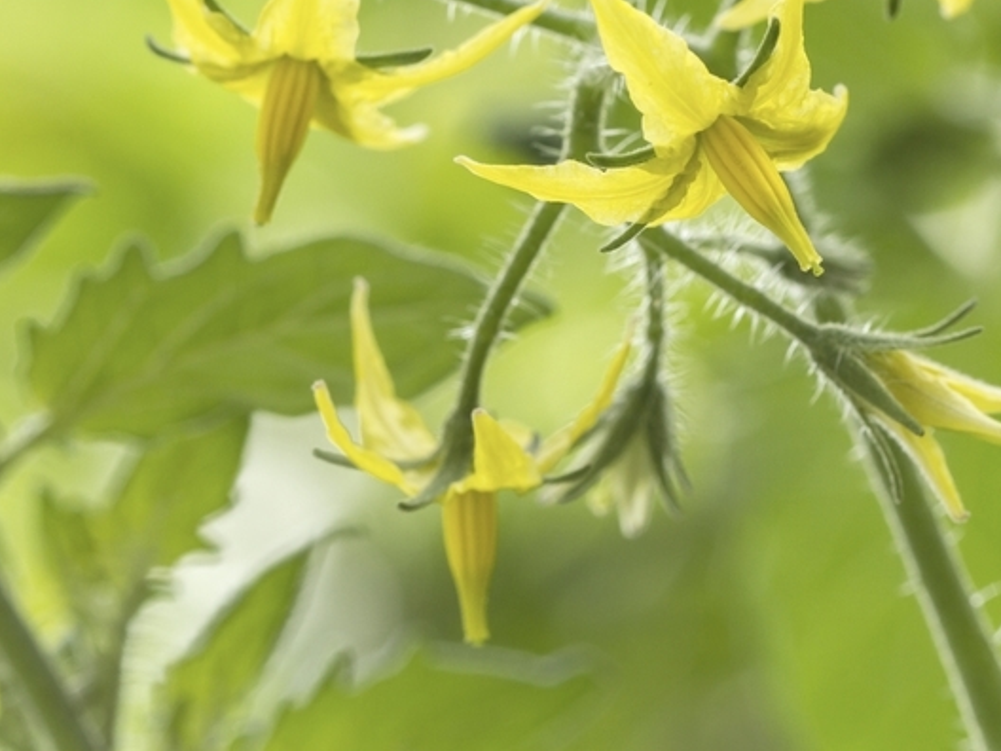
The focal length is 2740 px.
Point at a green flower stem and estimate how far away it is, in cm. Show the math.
Pixel: (512, 285)
Endpoints: (418, 505), (600, 73)
Apparent span = √((600 - 418)² + (505 - 73)²) = 469 px
Actual span ≈ 2.1 cm
Distance = focal length · actual span / apparent span = 2740 · 2.1 / 469 = 12.3 cm
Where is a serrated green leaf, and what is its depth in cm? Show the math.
Pixel: (245, 330)
Endpoints: (29, 372), (541, 300)
Apparent span = √((541 - 29)² + (372 - 300)²) = 517 px
Actual span ≈ 2.6 cm
Distance = focal length · actual span / apparent span = 2740 · 2.6 / 517 = 13.8 cm
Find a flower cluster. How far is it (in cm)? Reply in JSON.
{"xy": [689, 116], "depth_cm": 11.2}
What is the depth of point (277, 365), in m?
0.140
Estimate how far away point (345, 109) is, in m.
0.124
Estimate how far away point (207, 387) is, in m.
0.141
